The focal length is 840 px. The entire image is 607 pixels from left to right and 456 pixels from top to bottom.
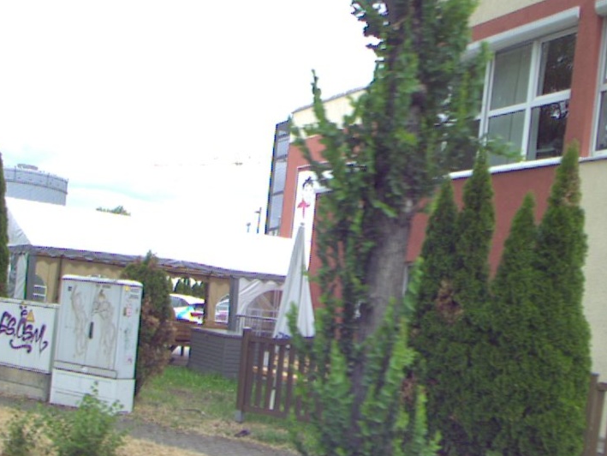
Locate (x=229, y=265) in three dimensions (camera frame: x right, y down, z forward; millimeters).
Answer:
(-1476, 727, 16829)

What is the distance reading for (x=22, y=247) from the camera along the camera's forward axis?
15401mm

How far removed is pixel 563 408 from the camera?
7.95 meters

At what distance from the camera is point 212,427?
9.96 meters

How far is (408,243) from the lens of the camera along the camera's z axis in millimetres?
4885

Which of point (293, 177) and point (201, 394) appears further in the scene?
point (293, 177)

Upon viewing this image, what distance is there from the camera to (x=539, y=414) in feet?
26.5

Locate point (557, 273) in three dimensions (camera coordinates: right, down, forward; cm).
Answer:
(249, 44, 832)

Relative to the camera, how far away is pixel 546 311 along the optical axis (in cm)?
822

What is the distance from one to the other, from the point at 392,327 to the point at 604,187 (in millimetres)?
7374

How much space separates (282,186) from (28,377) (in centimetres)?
1425

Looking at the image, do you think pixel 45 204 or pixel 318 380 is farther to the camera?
pixel 45 204

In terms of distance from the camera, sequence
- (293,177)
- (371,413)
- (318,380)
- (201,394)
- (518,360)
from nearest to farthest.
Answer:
(371,413), (318,380), (518,360), (201,394), (293,177)

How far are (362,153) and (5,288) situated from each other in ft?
32.4

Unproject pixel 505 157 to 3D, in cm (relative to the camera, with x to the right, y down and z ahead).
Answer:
(112, -37, 480)

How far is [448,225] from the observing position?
353 inches

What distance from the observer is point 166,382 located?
13.5 meters

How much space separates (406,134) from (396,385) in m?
1.30

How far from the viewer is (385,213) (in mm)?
4676

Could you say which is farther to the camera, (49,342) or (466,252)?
(49,342)

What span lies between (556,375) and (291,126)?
433 cm

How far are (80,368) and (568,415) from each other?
5.90m

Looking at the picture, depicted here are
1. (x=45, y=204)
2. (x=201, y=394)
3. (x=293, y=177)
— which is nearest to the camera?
(x=201, y=394)
